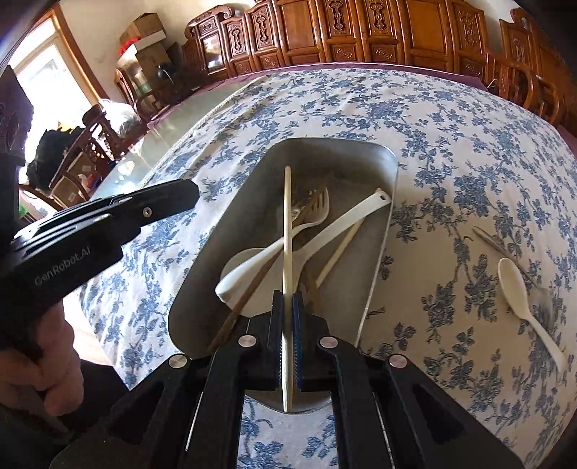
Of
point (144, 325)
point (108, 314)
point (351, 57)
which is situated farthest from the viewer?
point (351, 57)

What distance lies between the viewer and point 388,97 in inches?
12.65

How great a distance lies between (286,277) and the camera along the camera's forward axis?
5.21 inches

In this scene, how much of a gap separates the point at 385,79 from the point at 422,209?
0.410 meters

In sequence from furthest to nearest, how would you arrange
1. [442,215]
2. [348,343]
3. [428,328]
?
[442,215] > [428,328] > [348,343]

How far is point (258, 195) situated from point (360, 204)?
9.3 cm

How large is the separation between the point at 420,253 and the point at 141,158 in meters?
0.662

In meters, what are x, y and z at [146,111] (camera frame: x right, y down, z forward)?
(-1.051, -0.991, 1.198)

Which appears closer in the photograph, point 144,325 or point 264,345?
point 264,345

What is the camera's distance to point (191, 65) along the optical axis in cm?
125.6

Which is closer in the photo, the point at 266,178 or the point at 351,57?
the point at 266,178

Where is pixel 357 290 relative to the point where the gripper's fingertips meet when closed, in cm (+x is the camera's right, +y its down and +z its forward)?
(5.4, 0.0, 3.6)

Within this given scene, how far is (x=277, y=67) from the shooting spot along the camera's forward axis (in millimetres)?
1077

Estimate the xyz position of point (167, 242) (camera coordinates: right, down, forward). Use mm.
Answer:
(-155, -2, 257)

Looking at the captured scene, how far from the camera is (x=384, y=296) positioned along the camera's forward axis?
15.7cm

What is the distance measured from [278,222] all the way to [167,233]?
15.8 centimetres

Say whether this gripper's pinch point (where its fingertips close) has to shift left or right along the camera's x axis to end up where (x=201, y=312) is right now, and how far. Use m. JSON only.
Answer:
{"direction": "left", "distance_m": 0.069}

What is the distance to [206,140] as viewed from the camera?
0.393 metres

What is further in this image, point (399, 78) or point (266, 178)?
point (399, 78)

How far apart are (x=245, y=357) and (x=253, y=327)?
0.060 feet

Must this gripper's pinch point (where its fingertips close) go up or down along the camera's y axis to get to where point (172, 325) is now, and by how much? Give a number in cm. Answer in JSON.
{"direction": "down", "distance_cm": 2.1}

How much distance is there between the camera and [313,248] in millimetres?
167

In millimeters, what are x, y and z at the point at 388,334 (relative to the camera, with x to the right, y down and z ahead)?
(73, 66, 140)

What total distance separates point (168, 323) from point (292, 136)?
29.4 cm

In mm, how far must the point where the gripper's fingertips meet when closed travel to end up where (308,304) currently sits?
39

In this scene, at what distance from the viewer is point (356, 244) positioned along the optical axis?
0.186 m

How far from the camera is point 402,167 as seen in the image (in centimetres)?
21.9
